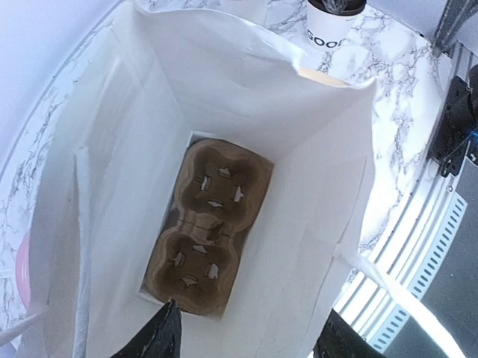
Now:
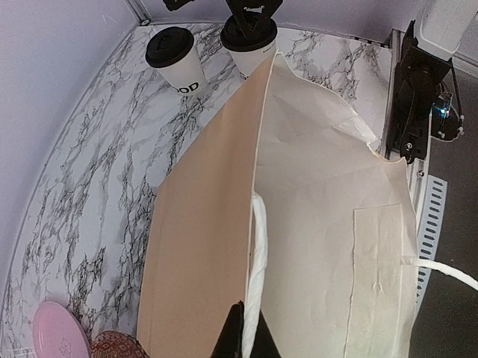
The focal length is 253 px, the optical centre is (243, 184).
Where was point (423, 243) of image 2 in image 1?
[434, 252]
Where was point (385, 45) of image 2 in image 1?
[445, 53]
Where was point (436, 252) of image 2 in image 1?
[442, 264]
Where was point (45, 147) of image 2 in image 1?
[58, 57]
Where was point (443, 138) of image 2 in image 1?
[473, 161]
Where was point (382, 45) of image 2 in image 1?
[444, 51]
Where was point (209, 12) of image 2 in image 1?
out of view
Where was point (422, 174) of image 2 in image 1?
[451, 189]
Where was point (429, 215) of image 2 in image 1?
[445, 228]
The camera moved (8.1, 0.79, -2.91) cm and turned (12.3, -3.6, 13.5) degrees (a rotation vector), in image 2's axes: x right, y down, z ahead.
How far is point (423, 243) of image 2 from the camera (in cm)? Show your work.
Match in image 1: (434, 252)
Lens distortion: too large to triangulate
Depth by eye ≈ 29.4 cm
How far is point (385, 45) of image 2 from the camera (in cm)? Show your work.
Match in image 1: (445, 53)
Lens distortion: too large to triangulate
Depth by eye ≈ 44.3 cm
